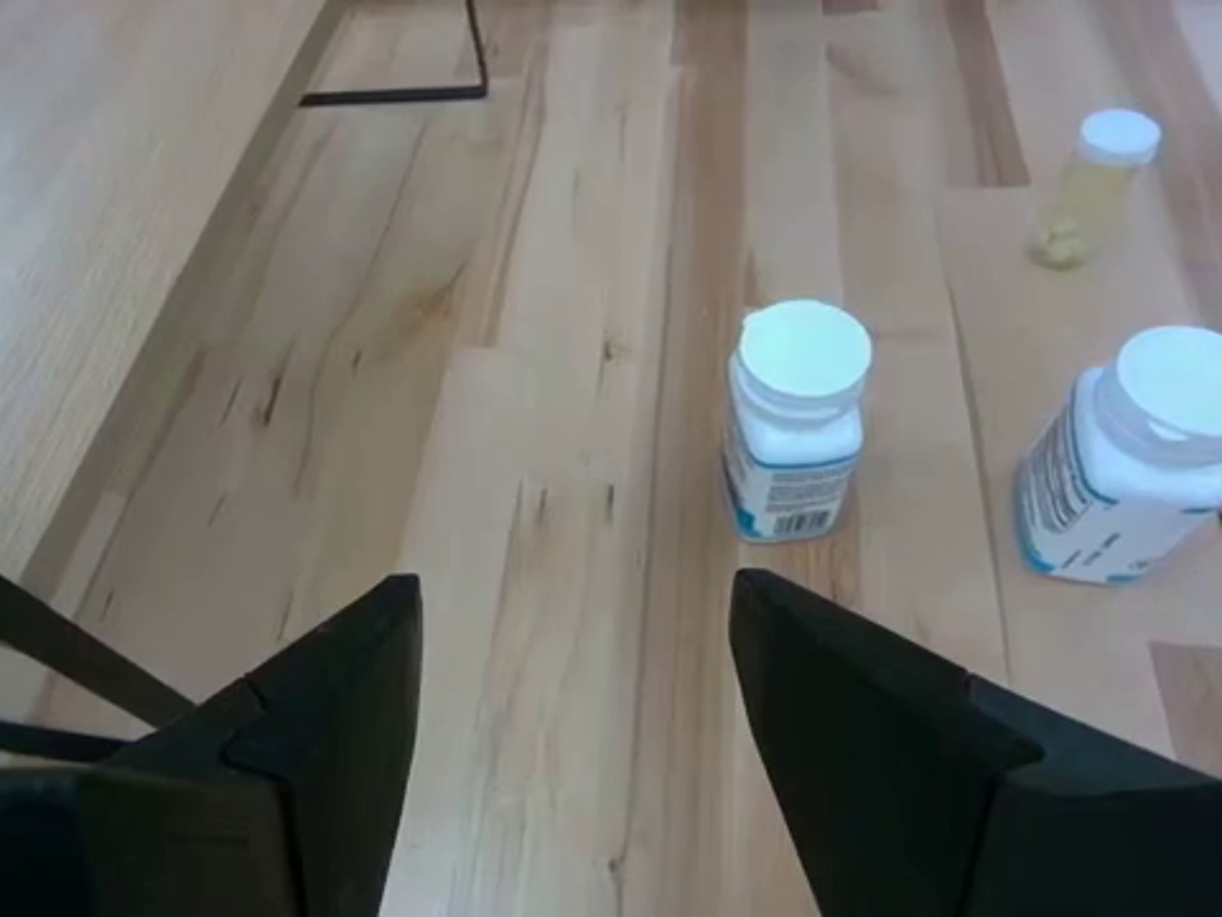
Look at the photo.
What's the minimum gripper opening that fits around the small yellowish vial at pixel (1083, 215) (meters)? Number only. 0.028
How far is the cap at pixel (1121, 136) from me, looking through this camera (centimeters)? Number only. 30.9
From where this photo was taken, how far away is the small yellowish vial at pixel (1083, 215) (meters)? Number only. 0.334
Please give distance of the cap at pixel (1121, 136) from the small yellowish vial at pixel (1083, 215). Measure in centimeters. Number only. 3.3
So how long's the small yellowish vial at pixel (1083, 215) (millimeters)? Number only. 66
